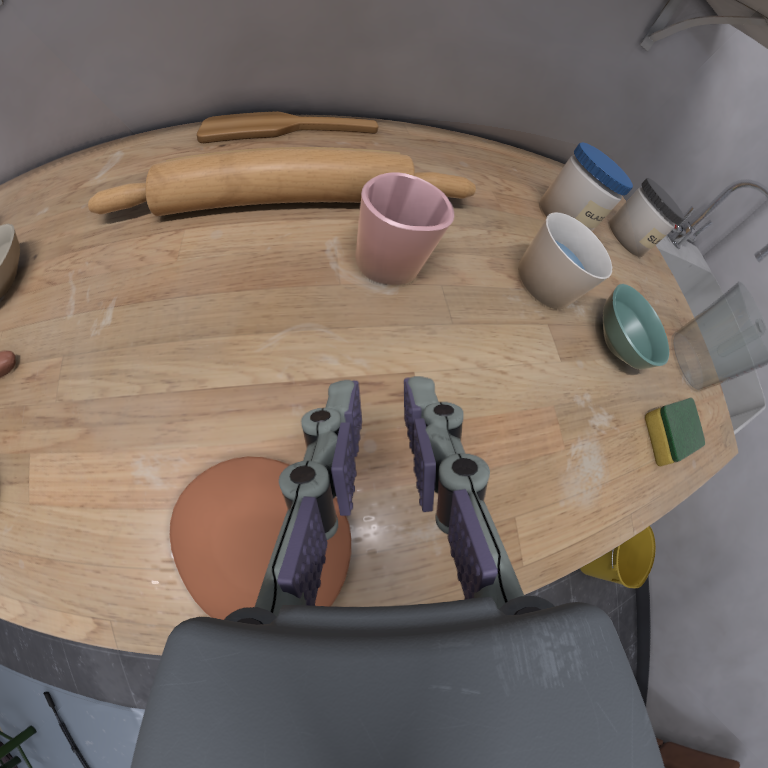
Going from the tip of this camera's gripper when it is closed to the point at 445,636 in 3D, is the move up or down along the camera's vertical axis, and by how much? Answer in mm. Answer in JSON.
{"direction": "down", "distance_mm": 22}

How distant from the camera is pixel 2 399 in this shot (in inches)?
6.48

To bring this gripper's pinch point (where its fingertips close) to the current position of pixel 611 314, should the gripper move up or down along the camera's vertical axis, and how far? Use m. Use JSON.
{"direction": "up", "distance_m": 0.088}

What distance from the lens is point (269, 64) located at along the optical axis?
0.294 m

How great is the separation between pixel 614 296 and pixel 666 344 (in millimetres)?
97

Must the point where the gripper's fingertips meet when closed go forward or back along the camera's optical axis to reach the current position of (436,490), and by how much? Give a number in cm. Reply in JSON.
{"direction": "back", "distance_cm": 2.5}

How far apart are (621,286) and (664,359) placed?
96mm

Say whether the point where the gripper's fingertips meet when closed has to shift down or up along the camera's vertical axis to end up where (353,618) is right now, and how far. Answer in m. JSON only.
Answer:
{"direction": "down", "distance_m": 0.023}

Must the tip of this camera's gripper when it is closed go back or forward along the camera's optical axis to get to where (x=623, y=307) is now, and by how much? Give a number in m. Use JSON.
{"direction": "forward", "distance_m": 0.193}

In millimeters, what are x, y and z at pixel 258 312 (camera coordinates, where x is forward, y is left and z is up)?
(251, 99, 56)

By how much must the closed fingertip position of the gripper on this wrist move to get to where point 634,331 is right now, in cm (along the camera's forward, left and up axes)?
(19.4, -30.9, 8.0)

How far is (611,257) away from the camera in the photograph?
408 mm

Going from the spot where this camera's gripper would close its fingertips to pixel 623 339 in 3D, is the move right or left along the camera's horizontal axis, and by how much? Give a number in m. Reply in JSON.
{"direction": "right", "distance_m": 0.243}

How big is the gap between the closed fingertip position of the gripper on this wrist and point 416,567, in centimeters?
13.2

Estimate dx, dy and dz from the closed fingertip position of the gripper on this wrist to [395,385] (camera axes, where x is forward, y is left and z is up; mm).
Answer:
(114, -9, 15)

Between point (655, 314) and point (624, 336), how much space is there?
10.0cm

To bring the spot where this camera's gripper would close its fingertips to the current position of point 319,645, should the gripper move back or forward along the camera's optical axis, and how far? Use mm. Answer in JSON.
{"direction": "back", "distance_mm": 101}

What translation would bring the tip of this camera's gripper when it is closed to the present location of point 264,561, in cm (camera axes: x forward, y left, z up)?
(4.6, 7.5, -9.7)

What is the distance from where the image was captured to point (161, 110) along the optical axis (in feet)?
0.991

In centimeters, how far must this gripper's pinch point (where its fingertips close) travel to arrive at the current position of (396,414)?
10.7
